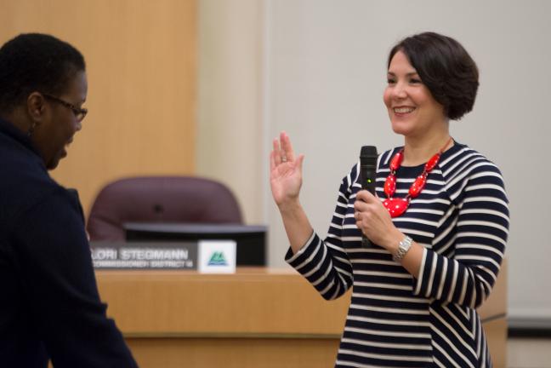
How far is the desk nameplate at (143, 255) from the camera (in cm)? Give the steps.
Edges: (91, 254), (197, 255)
Actual size ≈ 27.9 cm
Size in pixels = √((197 − 91)² + (255 − 254)²) = 106 px
Focal length ≈ 2550 px
Depth = focal length × actual size ÷ size in pixels = 2550 × 27.9 ÷ 106 = 671.2 cm
